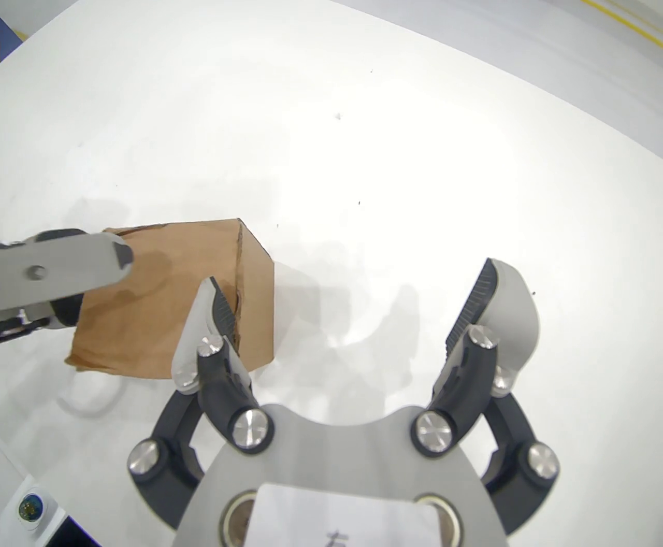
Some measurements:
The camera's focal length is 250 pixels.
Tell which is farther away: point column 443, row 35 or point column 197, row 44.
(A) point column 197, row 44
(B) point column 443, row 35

B

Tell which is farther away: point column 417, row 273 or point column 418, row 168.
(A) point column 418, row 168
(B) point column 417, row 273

A

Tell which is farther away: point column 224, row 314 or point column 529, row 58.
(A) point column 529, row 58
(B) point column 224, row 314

A

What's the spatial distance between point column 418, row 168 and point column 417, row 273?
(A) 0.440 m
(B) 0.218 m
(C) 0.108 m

C

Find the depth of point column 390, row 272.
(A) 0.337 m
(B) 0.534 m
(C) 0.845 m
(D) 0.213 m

D

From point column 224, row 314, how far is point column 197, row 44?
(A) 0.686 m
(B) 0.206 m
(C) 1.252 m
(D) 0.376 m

D

